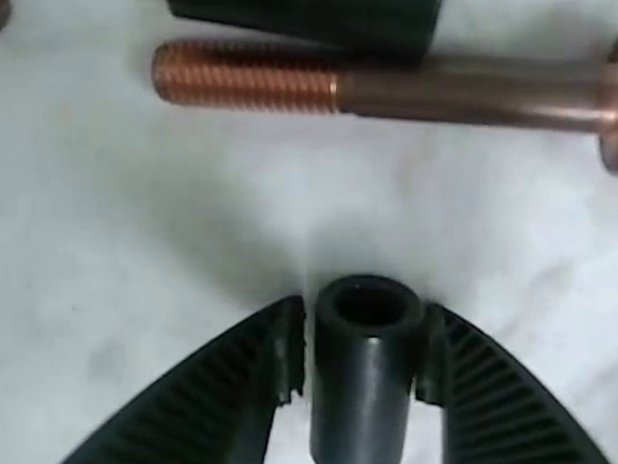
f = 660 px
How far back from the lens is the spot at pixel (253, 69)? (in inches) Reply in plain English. Relative to the camera, the spot at pixel (253, 69) sits at a depth of 4.1 inches.
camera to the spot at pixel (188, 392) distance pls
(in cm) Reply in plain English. The spot at pixel (188, 392) has a depth from the camera of 10.3 centimetres.
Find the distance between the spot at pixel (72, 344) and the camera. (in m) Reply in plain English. Along the camera's viewing axis, the spot at pixel (72, 344) is 0.142 metres out.
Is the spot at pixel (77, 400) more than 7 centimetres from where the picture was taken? yes
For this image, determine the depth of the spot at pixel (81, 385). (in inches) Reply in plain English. Seen from the camera, the spot at pixel (81, 385) lies at a depth of 5.8 inches.
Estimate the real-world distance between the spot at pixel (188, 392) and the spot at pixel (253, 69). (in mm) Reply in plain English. Measured in 3D, the distance from the spot at pixel (188, 392) to the spot at pixel (253, 69) is 51 millimetres.
